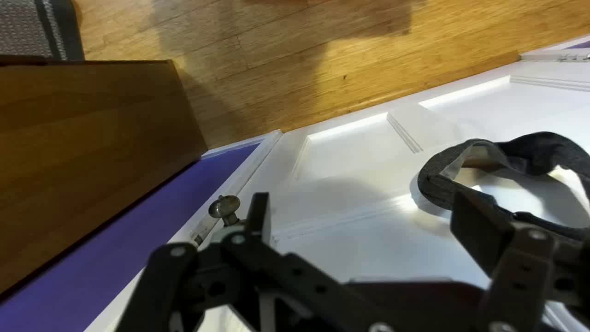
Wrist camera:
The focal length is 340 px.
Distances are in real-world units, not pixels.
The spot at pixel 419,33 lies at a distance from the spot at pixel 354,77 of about 305 mm.
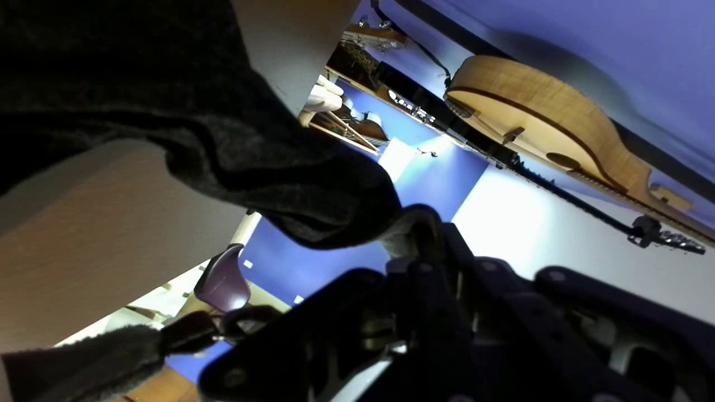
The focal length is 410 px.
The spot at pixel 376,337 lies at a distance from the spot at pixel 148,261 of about 231 mm.
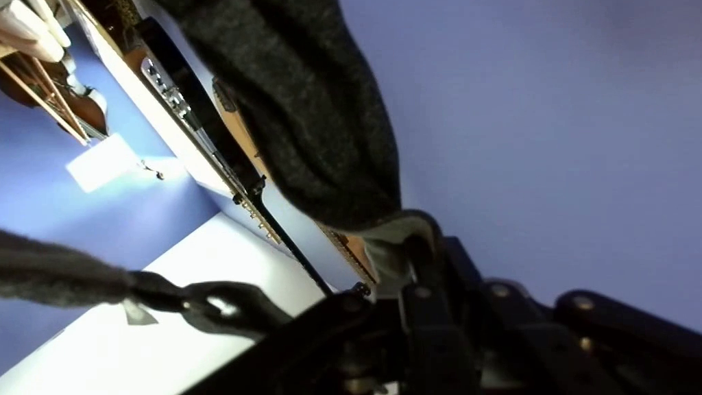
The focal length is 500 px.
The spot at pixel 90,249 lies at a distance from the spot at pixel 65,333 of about 512 mm.
